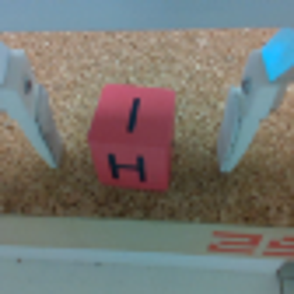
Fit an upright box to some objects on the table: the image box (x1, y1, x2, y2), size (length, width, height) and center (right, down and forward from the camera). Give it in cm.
- red letter cube: [88, 84, 175, 189]; [3.6, 3.5, 3.6]; [-0.5, -0.3, 17.6] cm

